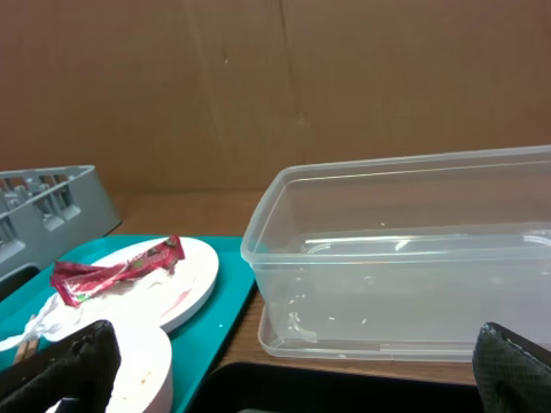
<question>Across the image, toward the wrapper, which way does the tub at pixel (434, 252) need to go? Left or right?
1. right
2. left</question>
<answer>2</answer>
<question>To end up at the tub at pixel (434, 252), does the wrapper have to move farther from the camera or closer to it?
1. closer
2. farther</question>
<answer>1</answer>
